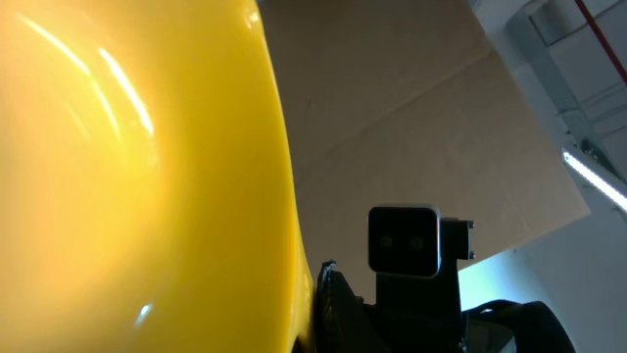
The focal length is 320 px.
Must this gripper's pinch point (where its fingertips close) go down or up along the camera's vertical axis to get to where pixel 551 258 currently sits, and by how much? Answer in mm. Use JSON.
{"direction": "down", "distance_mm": 536}

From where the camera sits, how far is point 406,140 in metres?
0.70

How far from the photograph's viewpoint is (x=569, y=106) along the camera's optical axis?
2.33 meters

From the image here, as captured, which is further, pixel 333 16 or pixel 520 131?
pixel 333 16

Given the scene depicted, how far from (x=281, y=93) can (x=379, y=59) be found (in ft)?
0.80

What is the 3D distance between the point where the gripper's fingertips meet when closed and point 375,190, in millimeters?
658

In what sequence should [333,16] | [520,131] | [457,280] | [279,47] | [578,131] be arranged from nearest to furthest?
1. [457,280]
2. [520,131]
3. [333,16]
4. [279,47]
5. [578,131]

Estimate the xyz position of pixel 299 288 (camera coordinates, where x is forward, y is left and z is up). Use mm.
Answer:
(77, 4, -27)

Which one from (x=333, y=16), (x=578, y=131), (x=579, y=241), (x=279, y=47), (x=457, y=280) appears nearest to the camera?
(x=457, y=280)

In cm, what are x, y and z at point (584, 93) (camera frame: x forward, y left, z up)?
(222.4, -189.5, 59.1)

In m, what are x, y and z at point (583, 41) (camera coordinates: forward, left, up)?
(2.183, -1.851, 0.939)

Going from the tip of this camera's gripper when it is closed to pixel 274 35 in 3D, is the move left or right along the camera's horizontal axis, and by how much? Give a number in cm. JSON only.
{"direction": "left", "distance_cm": 9.9}

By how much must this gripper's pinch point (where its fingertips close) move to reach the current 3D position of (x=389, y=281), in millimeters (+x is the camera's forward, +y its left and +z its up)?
(90, -44, -27)

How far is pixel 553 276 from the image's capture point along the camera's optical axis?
7.284ft

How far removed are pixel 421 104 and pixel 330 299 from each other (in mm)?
679

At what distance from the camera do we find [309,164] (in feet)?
2.56

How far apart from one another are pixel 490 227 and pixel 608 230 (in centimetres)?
218.2

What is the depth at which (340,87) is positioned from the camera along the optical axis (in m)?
0.74

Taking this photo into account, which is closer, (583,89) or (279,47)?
(279,47)

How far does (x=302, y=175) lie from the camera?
789 millimetres

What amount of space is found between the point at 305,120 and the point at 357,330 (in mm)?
730

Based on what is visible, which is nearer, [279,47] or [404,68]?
[404,68]

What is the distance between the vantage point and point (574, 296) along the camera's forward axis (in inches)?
86.63

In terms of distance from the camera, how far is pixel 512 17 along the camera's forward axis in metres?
2.36

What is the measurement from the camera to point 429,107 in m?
0.69

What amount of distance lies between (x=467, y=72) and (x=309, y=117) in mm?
357

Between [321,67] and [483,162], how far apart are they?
41.4 centimetres
